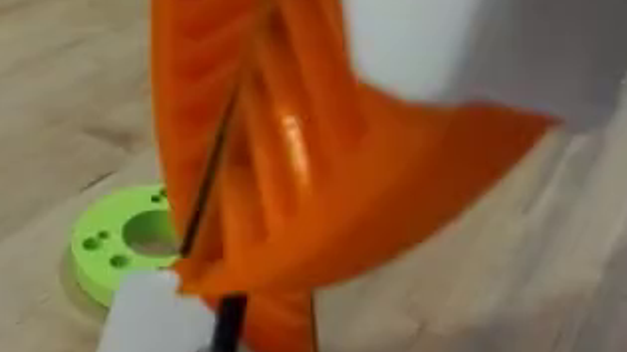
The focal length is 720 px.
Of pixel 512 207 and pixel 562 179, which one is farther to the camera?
pixel 562 179

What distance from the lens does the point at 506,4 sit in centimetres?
7.9

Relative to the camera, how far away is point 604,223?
48.2 centimetres

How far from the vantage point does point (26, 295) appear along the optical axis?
1.179 feet

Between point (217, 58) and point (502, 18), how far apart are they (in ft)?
0.22

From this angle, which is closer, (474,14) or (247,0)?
(474,14)

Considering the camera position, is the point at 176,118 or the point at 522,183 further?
the point at 522,183

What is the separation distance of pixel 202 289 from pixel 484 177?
0.185 feet

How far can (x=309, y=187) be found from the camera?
0.11 metres

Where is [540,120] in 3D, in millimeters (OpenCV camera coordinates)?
(31, -7, 98)

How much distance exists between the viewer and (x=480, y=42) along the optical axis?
0.08 metres

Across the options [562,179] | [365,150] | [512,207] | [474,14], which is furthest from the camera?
[562,179]

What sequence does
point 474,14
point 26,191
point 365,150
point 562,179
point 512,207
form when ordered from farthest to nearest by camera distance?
point 562,179 → point 512,207 → point 26,191 → point 365,150 → point 474,14

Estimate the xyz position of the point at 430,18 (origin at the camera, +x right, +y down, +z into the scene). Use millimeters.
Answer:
(13, -17, 81)

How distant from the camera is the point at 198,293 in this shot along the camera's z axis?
0.13 m

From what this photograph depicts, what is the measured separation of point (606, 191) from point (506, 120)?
454mm

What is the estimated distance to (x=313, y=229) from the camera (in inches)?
4.25

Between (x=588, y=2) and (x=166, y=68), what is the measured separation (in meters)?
0.08

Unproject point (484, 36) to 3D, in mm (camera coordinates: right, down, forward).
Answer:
(19, -15, 80)

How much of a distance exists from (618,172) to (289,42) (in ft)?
1.57

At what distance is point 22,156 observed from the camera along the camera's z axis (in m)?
0.45

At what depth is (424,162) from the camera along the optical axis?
0.313ft

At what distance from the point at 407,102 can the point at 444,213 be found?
2.8cm
